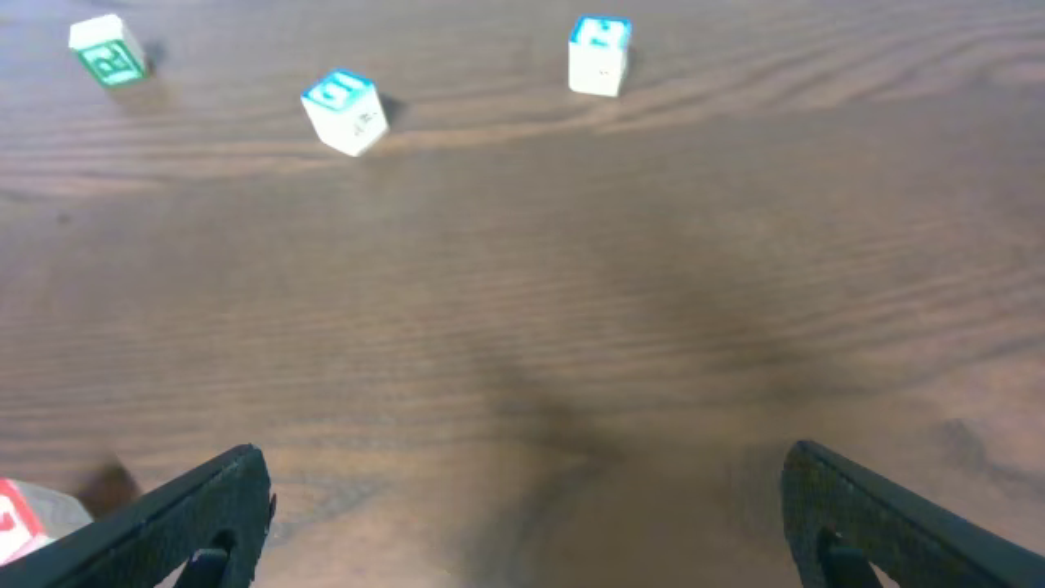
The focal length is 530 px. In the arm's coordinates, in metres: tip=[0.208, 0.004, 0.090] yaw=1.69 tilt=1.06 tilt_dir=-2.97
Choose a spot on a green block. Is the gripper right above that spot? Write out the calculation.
Green block: pixel (110, 62)
Spot straight below the gripper: (547, 571)
Offset right in the image ≈ -0.279 m
Offset up in the image ≈ 0.297 m
Image right, in the arm's axes = (cos(yaw), sin(yaw)) = (cos(1.69), sin(1.69)) = (-0.119, 0.993)
Image up, in the arm's axes = (-sin(yaw), cos(yaw)) = (-0.993, -0.119)
Move = offset right × image right + offset up × image up = -0.279 × (-0.119, 0.993) + 0.297 × (-0.993, -0.119) = (-0.262, -0.312) m
Goal = tip + move = (0.208, 0.004) + (-0.262, -0.312) = (-0.054, -0.308) m
Distance to move = √((-0.262)² + (-0.312)²) = 0.407 m
Lined up (within 0.02 m)? 0.407 ≥ 0.02, so no
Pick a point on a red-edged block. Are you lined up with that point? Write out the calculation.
Red-edged block: pixel (41, 513)
Spot straight below the gripper: (547, 571)
Offset right in the image ≈ -0.167 m
Offset up in the image ≈ 0.015 m
Image right, in the arm's axes = (cos(yaw), sin(yaw)) = (cos(1.69), sin(1.69)) = (-0.119, 0.993)
Image up, in the arm's axes = (-sin(yaw), cos(yaw)) = (-0.993, -0.119)
Move = offset right × image right + offset up × image up = -0.167 × (-0.119, 0.993) + 0.015 × (-0.993, -0.119) = (0.005, -0.168) m
Goal = tip + move = (0.208, 0.004) + (0.005, -0.168) = (0.213, -0.164) m
Distance to move = √(0.005² + (-0.168)²) = 0.168 m
Lined up (within 0.02 m)? 0.168 ≥ 0.02, so no
